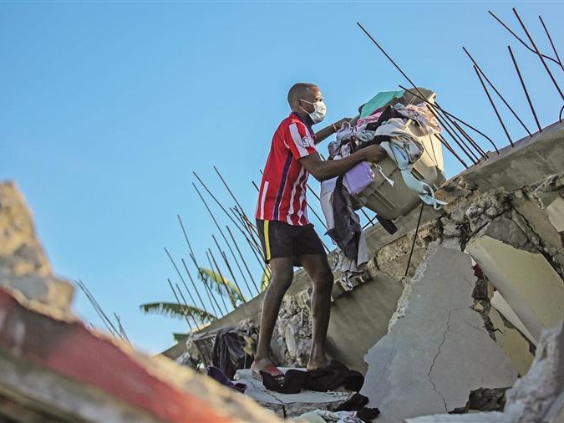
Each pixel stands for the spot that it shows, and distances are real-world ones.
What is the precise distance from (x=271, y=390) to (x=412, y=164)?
155 cm

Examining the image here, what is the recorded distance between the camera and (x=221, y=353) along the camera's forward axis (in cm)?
632

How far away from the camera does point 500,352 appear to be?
424 centimetres

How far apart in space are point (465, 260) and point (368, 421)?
1205 millimetres

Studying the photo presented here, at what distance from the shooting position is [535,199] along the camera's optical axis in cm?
461

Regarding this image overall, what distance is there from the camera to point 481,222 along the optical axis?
481cm

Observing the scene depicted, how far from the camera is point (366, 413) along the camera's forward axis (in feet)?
13.1

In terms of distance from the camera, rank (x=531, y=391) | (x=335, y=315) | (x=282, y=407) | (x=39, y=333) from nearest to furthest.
(x=39, y=333) → (x=531, y=391) → (x=282, y=407) → (x=335, y=315)

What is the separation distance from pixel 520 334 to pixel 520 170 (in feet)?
3.07

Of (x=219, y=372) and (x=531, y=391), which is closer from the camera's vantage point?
(x=531, y=391)

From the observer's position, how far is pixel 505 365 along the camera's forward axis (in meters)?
4.18

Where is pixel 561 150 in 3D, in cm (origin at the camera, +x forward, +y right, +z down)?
(434, 152, -33)

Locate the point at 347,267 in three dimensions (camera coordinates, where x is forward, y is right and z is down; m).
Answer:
(5.06, 0.41, 0.35)

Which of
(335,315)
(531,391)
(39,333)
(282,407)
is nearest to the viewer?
(39,333)

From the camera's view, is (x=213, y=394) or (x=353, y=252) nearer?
(x=213, y=394)

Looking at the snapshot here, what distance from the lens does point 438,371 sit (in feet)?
13.6

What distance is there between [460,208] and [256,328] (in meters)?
2.18

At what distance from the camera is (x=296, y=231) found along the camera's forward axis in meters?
4.86

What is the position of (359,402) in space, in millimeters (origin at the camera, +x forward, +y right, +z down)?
(4144, 403, 991)

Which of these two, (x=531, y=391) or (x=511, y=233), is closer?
(x=531, y=391)

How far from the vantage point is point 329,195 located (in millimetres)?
5031

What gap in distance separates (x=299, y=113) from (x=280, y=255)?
972mm

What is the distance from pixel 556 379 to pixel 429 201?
7.17 feet
